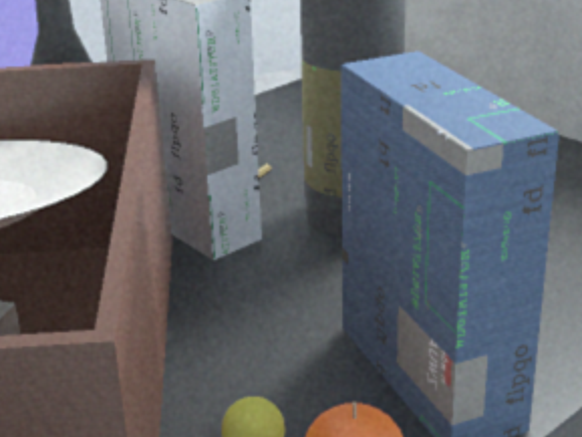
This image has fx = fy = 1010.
Comparing the box near (446,242) and the spot at (240,212), the smaller distance from the camera belongs to the box near (446,242).
The distance separating the bottle near (343,25) and the box near (446,242) is roughly 11.0 in.
The vector from the spot at (73,55) to the spot at (530,234) has a length of 18.0 in.
The spot at (383,262) is at a depth of 26.4 in.
The estimated depth of the bottle near (343,25) from the camera is 31.5 in.
Straight-line distance, the spot at (353,288) to the spot at (240,212): 6.7 in.
